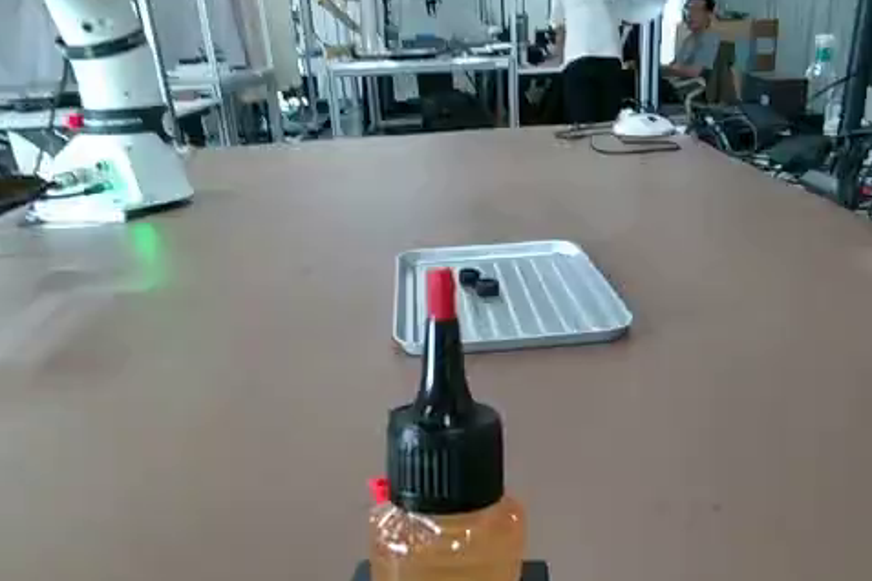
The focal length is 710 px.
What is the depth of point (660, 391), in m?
0.50
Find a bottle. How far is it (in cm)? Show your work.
Position in the image: (446, 530)
Endpoints: (370, 523), (523, 523)
Span in the image = 523 − 370 = 153 px
True span ≈ 2.8 cm
Depth = focal length × true span / span in the image = 710 × 2.8 / 153 = 13.0 cm
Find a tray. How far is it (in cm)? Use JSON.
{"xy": [556, 302], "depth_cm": 64.3}
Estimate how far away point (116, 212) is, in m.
1.01
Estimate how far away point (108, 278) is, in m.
0.78
